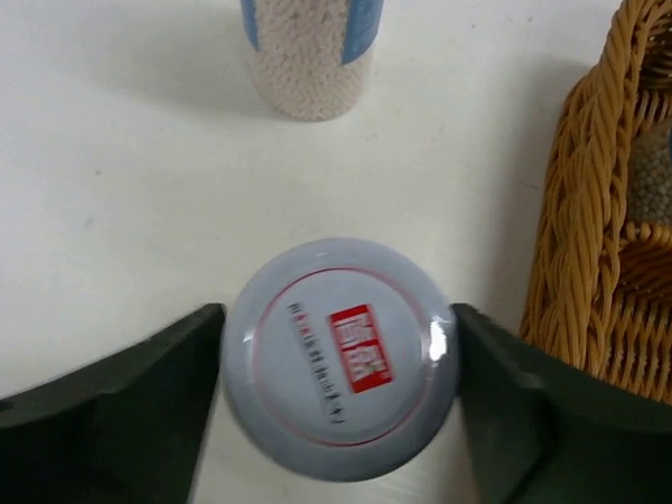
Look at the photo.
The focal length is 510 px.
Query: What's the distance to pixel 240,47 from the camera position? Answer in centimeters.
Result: Close to 26.1 cm.
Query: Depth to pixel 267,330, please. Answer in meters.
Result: That's 0.124 m.
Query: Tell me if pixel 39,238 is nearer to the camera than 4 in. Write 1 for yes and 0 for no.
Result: 0
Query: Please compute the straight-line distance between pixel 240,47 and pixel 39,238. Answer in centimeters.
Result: 13.3 cm
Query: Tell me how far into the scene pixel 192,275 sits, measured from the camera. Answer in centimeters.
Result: The camera is 22.6 cm from pixel 192,275.
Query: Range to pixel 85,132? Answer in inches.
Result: Looks like 9.5 in.
